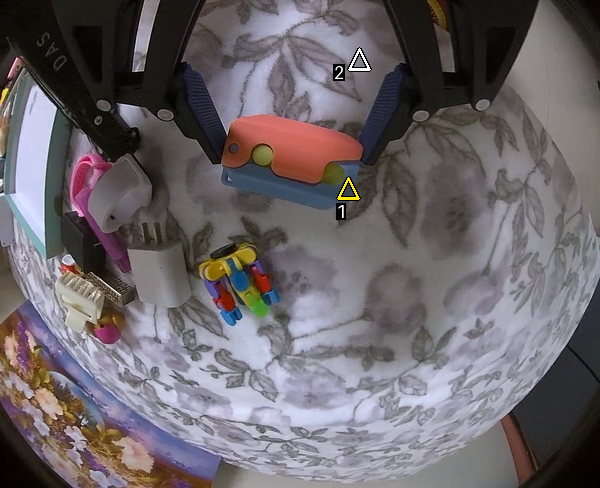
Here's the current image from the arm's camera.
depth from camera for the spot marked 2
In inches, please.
4.4

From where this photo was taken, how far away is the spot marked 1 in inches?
4.4

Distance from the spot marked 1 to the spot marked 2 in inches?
3.4

